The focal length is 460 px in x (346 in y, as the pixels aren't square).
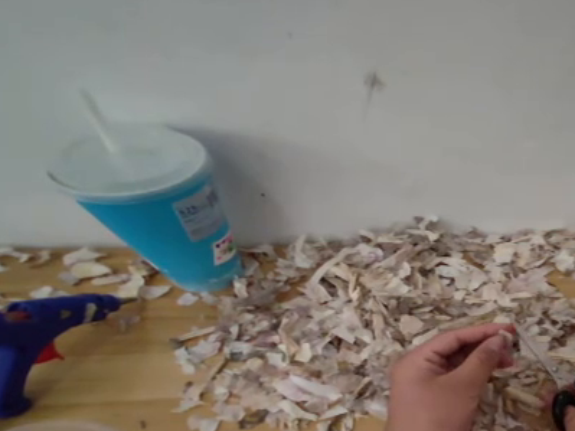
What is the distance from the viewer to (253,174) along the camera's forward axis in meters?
0.44

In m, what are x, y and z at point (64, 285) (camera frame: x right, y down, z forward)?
(-0.188, 0.089, 0.484)

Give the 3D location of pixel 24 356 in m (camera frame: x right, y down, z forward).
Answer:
(-0.174, 0.130, 0.363)

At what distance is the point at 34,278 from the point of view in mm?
494

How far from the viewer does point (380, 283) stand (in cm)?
40.0

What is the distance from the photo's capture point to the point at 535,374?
0.30 metres

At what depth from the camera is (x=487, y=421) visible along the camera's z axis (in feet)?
0.92

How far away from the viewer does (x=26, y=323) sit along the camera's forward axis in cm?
36.1

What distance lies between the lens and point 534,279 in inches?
14.86

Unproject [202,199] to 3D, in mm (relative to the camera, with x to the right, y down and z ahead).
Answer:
(-54, -10, 374)

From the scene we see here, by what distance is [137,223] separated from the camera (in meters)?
0.38

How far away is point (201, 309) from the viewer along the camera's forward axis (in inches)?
17.13
